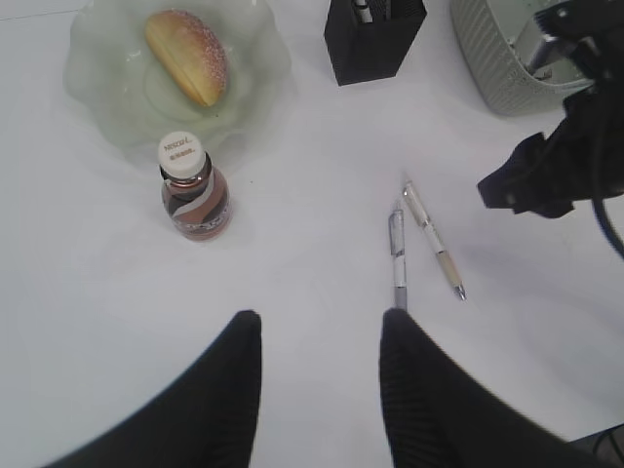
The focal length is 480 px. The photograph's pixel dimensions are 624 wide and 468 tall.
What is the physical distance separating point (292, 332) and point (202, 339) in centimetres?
8.7

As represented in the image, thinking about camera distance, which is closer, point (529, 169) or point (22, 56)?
point (529, 169)

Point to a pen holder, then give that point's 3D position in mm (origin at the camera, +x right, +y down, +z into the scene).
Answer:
[375, 45], at (64, -177, 492)

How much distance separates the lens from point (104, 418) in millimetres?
434

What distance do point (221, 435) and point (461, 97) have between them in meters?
0.562

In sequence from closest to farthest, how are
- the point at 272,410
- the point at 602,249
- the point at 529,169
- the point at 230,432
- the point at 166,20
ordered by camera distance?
the point at 230,432 → the point at 529,169 → the point at 272,410 → the point at 166,20 → the point at 602,249

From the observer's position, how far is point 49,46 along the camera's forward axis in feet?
1.734

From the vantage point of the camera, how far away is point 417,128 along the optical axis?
0.556m

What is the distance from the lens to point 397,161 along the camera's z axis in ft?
1.776

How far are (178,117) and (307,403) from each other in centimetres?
32.3

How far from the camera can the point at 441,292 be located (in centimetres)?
50.6

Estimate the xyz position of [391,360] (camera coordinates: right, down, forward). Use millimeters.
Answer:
(17, 31, 104)

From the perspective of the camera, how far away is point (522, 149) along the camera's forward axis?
1.128 ft

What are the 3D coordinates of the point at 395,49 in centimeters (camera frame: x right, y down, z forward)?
(8.7, -17.9, 51.0)

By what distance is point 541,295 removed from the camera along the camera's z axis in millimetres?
518

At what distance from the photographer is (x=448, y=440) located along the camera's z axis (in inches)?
2.66

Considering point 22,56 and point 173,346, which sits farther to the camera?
point 22,56

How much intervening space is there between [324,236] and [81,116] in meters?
0.286
